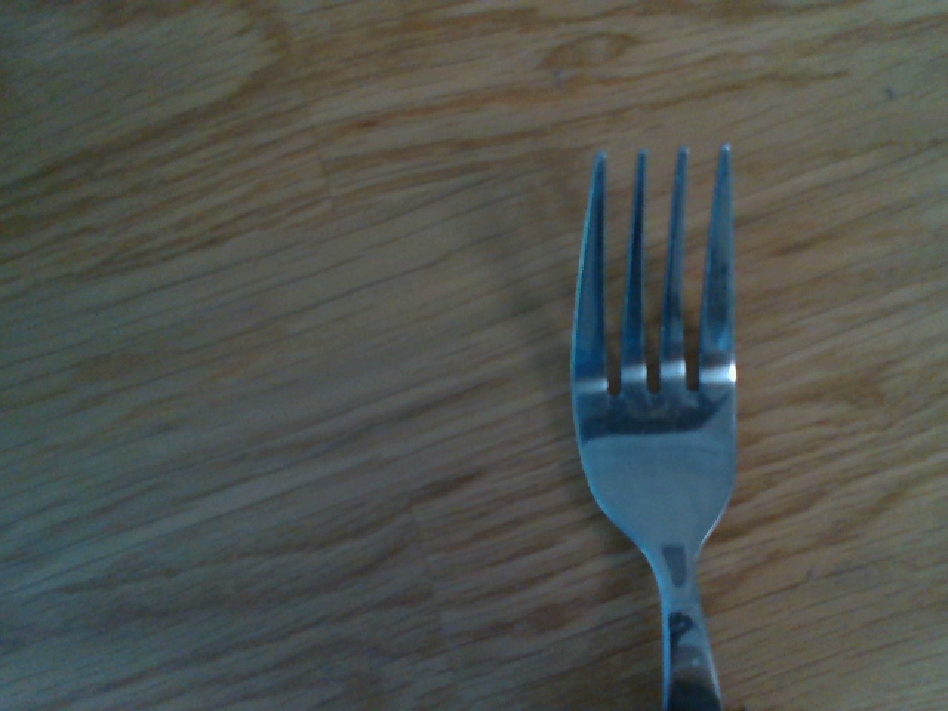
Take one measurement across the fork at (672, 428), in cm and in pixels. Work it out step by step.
Physical size ≈ 2.7 cm
Endpoints: (574, 430), (734, 427)
Size in pixels = √((734 - 574)² + (430 - 427)²) = 160 px
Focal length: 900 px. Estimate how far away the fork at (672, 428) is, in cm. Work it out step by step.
Distance = focal length · physical size / size in pixels = 900 · 2.7 / 160 = 15.2 cm
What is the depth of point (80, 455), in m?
0.160
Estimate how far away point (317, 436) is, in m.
0.159
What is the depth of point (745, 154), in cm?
16.3
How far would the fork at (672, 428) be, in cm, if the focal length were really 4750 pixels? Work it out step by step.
Distance = focal length · physical size / size in pixels = 4750 · 2.7 / 160 = 80.2 cm
